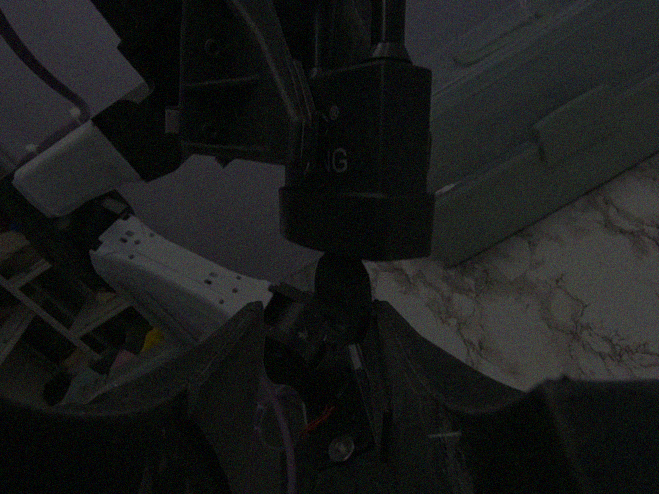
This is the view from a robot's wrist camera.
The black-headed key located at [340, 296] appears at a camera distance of 136 mm.
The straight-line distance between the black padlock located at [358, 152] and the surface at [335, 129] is 10 mm.
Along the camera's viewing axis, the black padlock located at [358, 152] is 109 mm out.
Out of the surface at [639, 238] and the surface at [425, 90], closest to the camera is the surface at [425, 90].
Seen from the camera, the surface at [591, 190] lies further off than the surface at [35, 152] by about 143 mm.
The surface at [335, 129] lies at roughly 114 mm from the camera.
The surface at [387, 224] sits 108 mm from the camera.
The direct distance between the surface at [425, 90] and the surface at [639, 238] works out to 471 mm.
